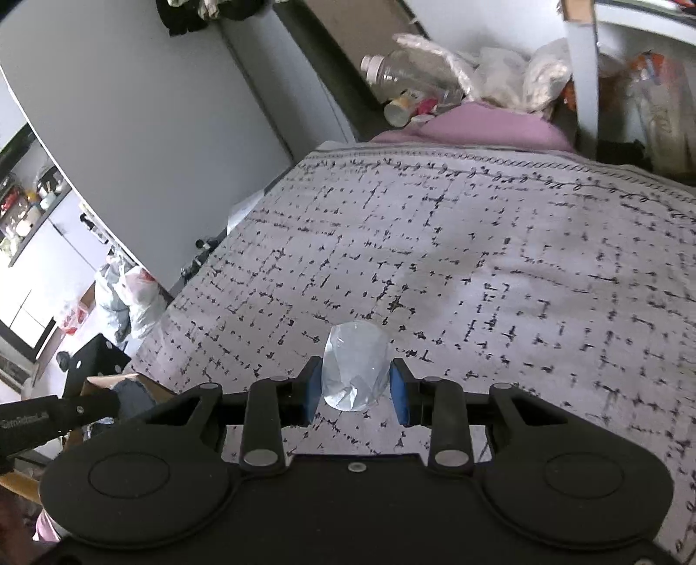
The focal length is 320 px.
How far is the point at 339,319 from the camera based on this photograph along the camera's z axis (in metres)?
0.331

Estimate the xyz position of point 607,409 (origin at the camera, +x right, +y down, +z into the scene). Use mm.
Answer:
(179, 87, 168)

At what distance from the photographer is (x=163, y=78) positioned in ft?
3.204

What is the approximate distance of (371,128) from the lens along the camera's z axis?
653 millimetres

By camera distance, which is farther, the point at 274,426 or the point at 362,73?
the point at 362,73

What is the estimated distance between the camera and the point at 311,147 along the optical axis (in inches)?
57.20

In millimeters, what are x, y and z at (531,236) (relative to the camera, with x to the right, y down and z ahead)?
(175, -51, 291)

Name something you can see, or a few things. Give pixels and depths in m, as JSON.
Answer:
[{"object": "patterned bedspread", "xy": [500, 260], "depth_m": 0.291}]

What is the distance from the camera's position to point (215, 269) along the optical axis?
481 mm

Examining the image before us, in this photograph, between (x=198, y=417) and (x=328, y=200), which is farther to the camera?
(x=328, y=200)

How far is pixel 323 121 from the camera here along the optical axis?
126.6 centimetres

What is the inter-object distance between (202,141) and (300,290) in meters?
1.244

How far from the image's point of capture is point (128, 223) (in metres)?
1.091

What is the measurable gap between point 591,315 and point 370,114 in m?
0.616

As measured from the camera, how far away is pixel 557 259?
264 millimetres

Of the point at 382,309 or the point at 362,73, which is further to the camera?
the point at 362,73

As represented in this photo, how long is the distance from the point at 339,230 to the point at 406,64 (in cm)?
46.1

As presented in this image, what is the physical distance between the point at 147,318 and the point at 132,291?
14.6 cm
